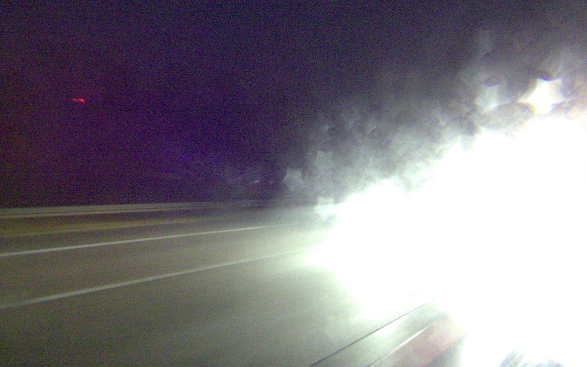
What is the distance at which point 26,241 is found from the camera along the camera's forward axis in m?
7.81

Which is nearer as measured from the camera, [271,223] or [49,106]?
[271,223]

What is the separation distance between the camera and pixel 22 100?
16005 millimetres

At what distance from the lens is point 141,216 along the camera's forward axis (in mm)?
12916

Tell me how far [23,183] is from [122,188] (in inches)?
181

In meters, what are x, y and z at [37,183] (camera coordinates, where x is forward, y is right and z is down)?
(14.32, -11.91, 0.15)

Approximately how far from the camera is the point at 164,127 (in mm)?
19251

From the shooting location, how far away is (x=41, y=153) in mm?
15151

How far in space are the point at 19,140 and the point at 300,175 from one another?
16.9m

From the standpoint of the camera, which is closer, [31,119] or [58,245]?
[58,245]

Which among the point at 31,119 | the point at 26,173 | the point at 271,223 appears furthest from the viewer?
the point at 26,173

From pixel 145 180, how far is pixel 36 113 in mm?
5738

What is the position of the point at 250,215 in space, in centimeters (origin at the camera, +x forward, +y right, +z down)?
(1418, -181, 159)

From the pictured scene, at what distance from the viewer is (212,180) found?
19.4m

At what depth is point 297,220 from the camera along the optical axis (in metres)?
12.7

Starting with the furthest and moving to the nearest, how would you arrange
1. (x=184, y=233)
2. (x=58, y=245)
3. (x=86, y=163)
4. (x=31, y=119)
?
(x=86, y=163)
(x=31, y=119)
(x=184, y=233)
(x=58, y=245)

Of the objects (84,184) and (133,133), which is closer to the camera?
(84,184)

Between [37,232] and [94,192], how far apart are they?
6304mm

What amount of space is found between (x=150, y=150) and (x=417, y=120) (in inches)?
1370

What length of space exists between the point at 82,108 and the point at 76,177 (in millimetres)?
3485

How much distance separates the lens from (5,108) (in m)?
14.3

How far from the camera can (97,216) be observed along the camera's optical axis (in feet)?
41.5

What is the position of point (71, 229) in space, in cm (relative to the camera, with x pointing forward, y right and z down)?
(982, -704, 154)
